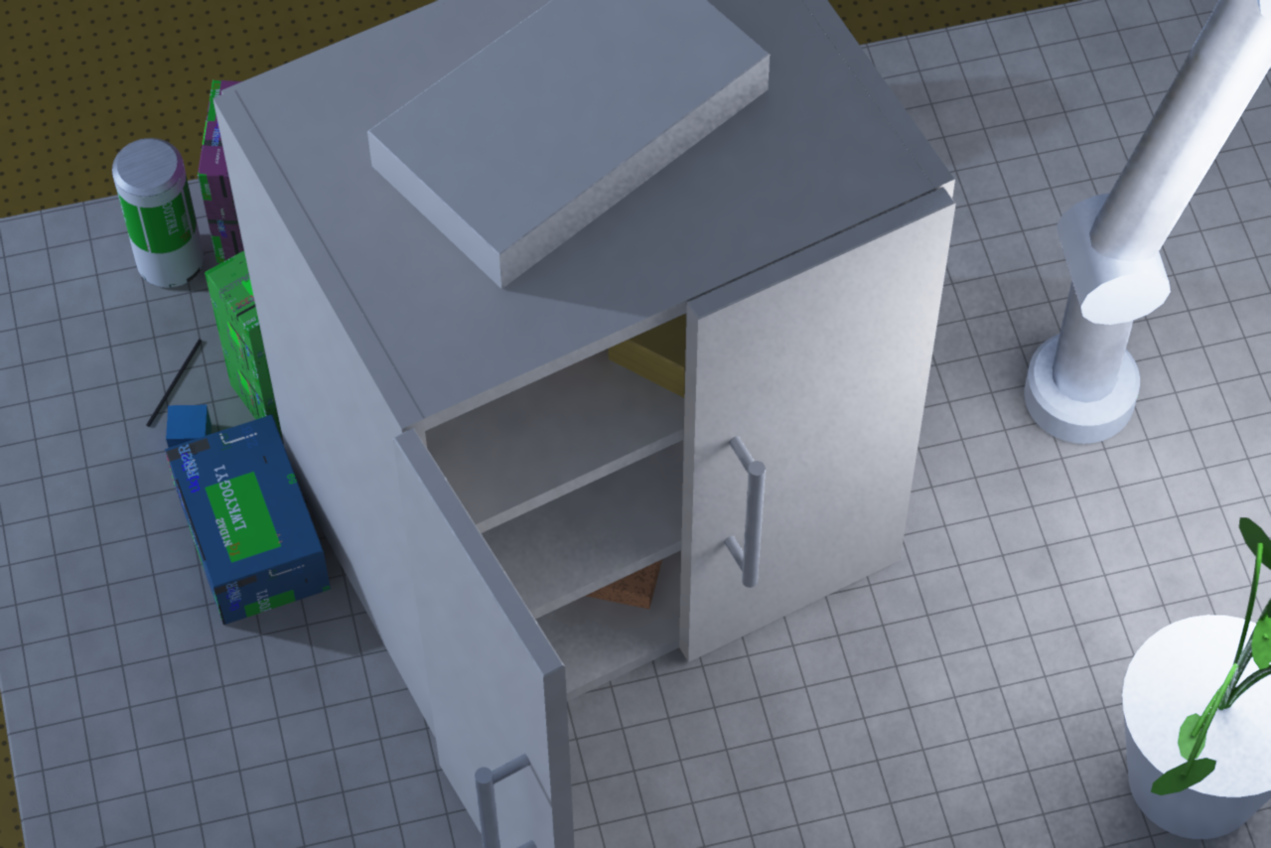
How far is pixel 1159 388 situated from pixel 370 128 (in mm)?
740

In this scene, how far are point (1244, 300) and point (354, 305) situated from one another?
851 millimetres

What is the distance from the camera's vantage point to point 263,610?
7.285 feet

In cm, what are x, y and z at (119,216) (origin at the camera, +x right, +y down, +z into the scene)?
(-41.0, -16.5, 240.1)

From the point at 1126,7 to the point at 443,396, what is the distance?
0.959m

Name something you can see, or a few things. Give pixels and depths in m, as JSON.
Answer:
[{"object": "box", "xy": [248, 519], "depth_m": 2.193}]

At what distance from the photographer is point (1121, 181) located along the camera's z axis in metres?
2.071

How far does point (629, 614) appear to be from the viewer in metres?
2.206

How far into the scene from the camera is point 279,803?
7.042 ft

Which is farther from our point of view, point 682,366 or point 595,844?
point 595,844

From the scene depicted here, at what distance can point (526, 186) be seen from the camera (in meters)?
1.799

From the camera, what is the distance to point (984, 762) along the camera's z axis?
85.09 inches

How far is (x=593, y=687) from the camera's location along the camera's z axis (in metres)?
2.189

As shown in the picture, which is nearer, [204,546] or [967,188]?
[204,546]

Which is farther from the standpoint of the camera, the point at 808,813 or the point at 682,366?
the point at 808,813

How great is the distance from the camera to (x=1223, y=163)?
7.954ft

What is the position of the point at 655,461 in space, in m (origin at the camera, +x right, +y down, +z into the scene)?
(0.014, 0.026, 2.096)

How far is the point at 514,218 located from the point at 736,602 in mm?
466
